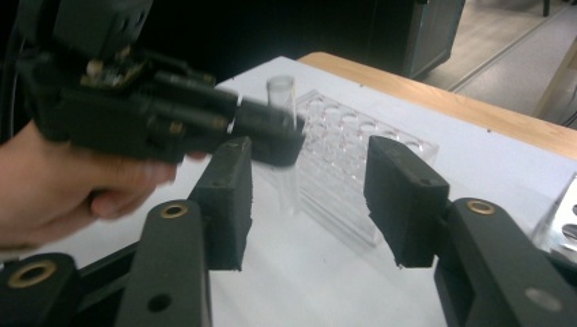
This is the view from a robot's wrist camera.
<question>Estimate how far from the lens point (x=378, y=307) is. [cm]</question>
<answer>About 23.3 centimetres from the camera.</answer>
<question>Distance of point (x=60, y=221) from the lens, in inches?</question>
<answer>Depth: 7.3 inches.</answer>
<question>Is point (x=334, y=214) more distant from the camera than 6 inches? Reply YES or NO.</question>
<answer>YES</answer>
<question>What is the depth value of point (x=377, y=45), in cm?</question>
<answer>About 143.3 centimetres.</answer>
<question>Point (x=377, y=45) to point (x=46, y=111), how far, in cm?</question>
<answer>It comes to 151.7 centimetres.</answer>
